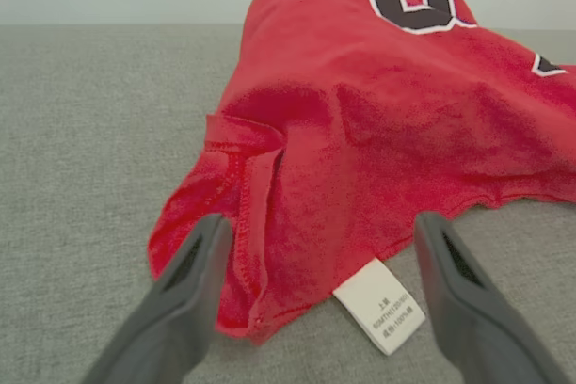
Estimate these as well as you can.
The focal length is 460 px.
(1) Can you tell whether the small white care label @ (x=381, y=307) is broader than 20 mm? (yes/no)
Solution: Yes.
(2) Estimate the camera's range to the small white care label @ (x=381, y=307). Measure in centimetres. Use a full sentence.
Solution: Measured from the camera, the small white care label @ (x=381, y=307) is 17.6 cm away.
